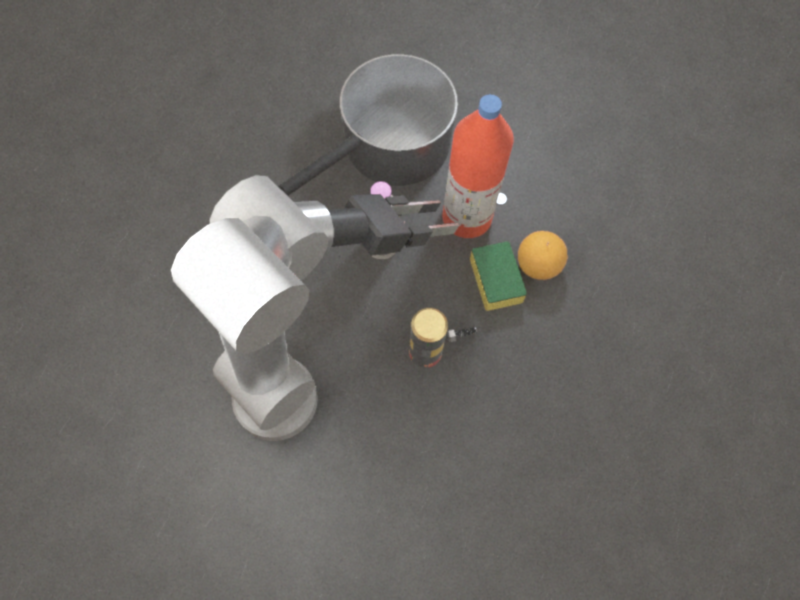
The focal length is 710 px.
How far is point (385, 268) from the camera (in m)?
1.216
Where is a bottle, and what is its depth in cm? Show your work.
Pixel: (477, 168)
Endpoints: (450, 161), (505, 170)
Size in pixels = √((505 − 450)² + (170 − 161)²) = 56 px
Actual size ≈ 8.3 cm
Depth = focal length × actual size ÷ size in pixels = 710 × 8.3 ÷ 56 = 105.2 cm
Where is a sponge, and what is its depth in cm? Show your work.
Pixel: (497, 276)
Endpoints: (488, 245), (507, 305)
Size in pixels = √((507 − 488)² + (305 − 245)²) = 63 px
Actual size ≈ 10.8 cm
Depth = focal length × actual size ÷ size in pixels = 710 × 10.8 ÷ 63 = 121.7 cm
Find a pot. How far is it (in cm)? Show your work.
Pixel: (391, 119)
Endpoints: (342, 118), (431, 175)
Size in pixels = √((431 − 342)² + (175 − 118)²) = 106 px
Actual size ≈ 19.6 cm
Depth = focal length × actual size ÷ size in pixels = 710 × 19.6 ÷ 106 = 131.3 cm
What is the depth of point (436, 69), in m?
1.242
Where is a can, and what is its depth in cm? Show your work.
Pixel: (427, 337)
Endpoints: (411, 334), (444, 341)
Size in pixels = √((444 − 411)² + (341 − 334)²) = 34 px
Actual size ≈ 5.0 cm
Depth = focal length × actual size ÷ size in pixels = 710 × 5.0 ÷ 34 = 104.4 cm
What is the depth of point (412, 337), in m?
1.058
